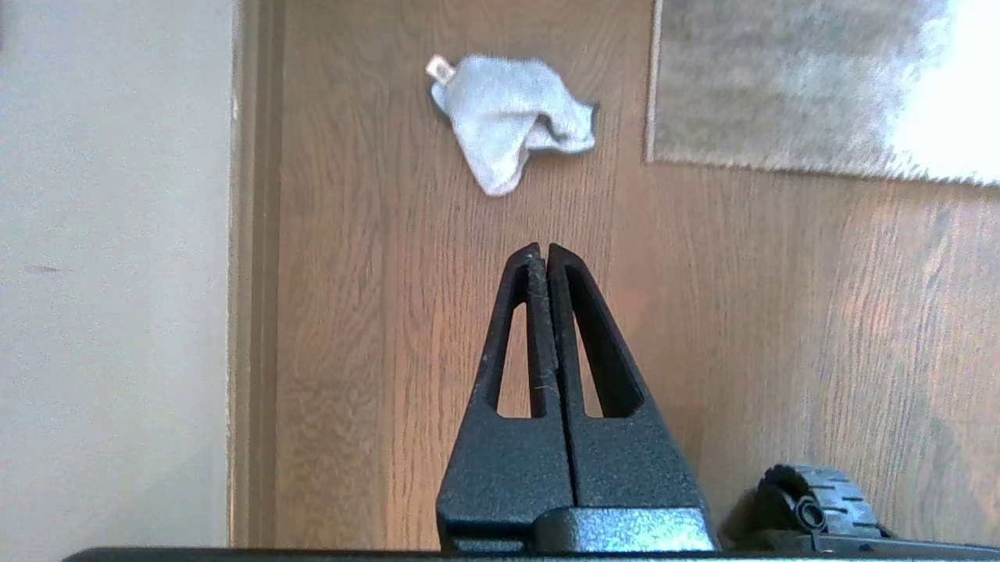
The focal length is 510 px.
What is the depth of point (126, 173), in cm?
34.9
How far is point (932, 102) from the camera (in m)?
0.543
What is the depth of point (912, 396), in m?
0.587
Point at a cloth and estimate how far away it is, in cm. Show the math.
Position in the image: (508, 118)
Opposite edges: (454, 133), (559, 76)
Size in the image = √((559 − 454)² + (133 − 76)²) = 119 px
True size ≈ 12.0 cm
Depth = focal length × true size ÷ size in the image = 510 × 12.0 ÷ 119 = 51.4 cm
